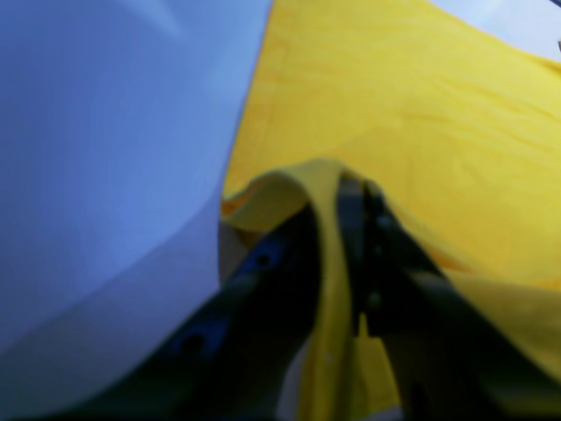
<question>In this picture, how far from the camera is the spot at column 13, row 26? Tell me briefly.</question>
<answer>27 cm or so.</answer>
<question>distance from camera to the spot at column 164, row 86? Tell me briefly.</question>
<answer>Roughly 28 cm from the viewpoint.</answer>
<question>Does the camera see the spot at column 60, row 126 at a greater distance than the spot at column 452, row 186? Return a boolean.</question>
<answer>False</answer>
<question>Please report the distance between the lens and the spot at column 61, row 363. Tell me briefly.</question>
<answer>Approximately 19 cm.</answer>
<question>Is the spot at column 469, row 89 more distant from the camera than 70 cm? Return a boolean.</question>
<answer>False</answer>
